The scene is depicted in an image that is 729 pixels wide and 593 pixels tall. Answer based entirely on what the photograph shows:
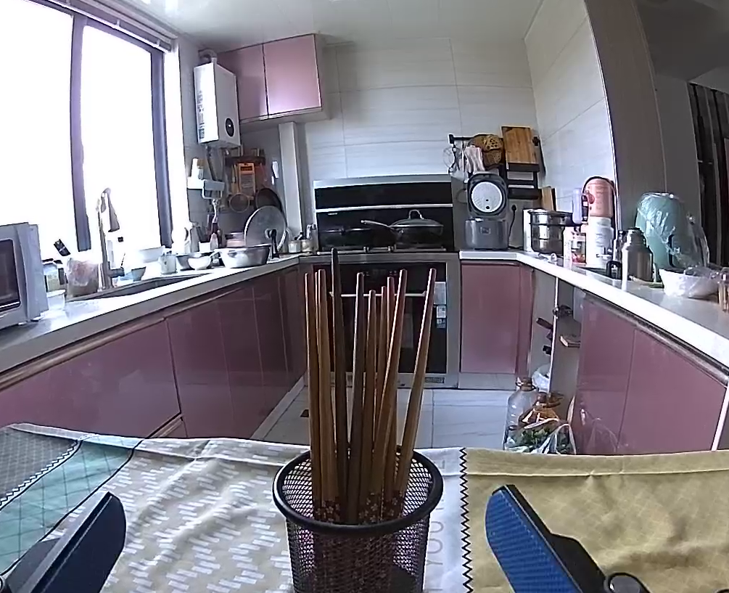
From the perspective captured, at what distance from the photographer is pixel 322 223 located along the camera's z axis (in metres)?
2.92

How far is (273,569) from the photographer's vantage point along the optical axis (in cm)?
26.3

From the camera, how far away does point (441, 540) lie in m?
0.29

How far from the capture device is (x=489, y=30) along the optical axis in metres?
2.54

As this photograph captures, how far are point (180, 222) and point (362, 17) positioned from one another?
66.91 inches

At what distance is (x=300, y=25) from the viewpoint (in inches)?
96.77

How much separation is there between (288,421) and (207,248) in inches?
41.23

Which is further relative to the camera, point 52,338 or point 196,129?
point 196,129

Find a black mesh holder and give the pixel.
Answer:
(359, 555)

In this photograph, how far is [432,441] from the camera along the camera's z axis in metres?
1.93

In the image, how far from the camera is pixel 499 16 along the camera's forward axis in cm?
230.6

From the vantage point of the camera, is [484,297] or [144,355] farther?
[484,297]

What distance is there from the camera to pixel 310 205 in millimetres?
3012

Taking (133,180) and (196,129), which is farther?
(196,129)

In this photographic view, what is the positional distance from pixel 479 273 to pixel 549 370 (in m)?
0.75

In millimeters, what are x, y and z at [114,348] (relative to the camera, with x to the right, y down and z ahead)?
(-605, 110, 957)

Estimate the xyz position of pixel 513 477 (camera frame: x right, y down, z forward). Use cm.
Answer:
(13.9, 15.6, 36.2)

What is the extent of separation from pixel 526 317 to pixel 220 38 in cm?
251.7
